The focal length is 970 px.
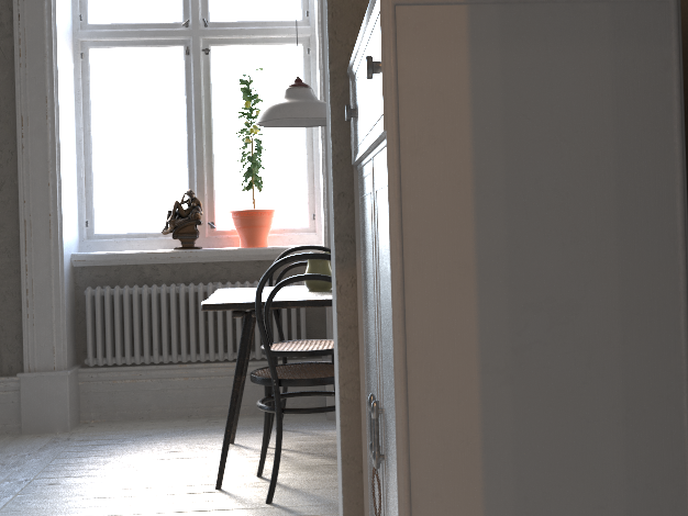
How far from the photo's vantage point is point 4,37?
4998mm

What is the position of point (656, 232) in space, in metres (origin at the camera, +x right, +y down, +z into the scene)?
(0.36, -0.03, 1.10)

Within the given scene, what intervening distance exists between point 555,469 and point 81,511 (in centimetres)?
284

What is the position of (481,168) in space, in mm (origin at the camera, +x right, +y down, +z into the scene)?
(156, -101, 1092)

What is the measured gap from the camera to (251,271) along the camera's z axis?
5.32 m

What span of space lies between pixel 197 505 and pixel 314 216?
7.30ft

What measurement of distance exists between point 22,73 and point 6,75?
96 mm

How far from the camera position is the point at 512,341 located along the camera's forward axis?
1.10m

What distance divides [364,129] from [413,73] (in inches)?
14.3

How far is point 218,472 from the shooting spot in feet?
12.6

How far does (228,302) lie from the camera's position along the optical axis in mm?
3779

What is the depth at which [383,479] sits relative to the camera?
54.7 inches

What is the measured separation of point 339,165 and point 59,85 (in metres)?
3.70

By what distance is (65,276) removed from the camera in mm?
5071

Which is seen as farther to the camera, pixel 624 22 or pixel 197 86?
pixel 197 86

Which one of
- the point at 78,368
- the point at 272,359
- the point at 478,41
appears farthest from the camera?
the point at 78,368

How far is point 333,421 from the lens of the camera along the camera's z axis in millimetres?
5075

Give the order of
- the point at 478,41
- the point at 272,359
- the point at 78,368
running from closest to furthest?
the point at 478,41 < the point at 272,359 < the point at 78,368

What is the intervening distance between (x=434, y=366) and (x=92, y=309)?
4.40 meters

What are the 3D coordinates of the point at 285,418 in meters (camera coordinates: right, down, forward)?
(-0.31, 0.85, 5.18)

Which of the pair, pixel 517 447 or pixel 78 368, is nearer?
pixel 517 447

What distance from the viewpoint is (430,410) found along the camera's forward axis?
1.10 metres

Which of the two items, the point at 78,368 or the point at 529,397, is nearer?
the point at 529,397
